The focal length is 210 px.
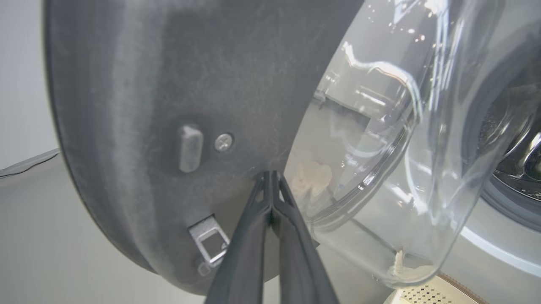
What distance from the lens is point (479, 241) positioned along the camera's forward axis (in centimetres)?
38.2

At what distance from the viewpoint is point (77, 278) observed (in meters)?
0.440

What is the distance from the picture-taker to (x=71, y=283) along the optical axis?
0.430 m

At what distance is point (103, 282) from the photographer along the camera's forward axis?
1.469 ft

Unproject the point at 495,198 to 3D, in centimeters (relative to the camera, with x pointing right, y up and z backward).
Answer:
(39.9, -9.2, -35.0)

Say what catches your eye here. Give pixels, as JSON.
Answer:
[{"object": "metal latch", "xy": [209, 241]}, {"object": "washing machine door", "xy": [148, 105]}]

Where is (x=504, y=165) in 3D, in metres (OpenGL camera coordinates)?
(0.409, -0.034, -0.345)

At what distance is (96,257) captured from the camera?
47.5 cm

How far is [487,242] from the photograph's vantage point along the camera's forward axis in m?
0.376

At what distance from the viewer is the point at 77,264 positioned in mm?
453

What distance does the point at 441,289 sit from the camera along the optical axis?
42.3 cm
